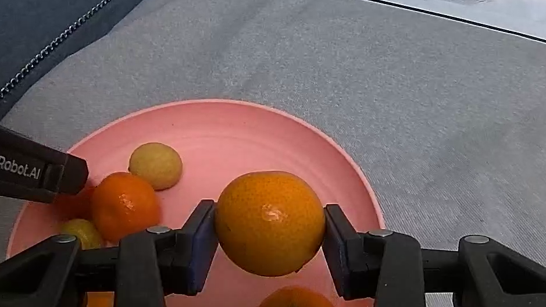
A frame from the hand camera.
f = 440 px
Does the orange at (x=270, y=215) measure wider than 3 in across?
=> no
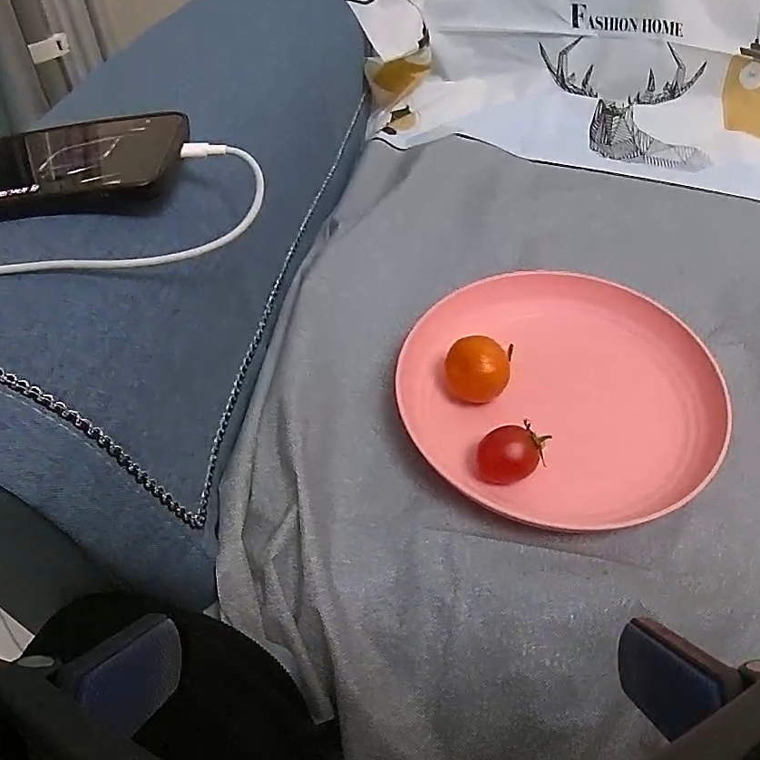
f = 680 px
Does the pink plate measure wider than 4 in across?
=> yes
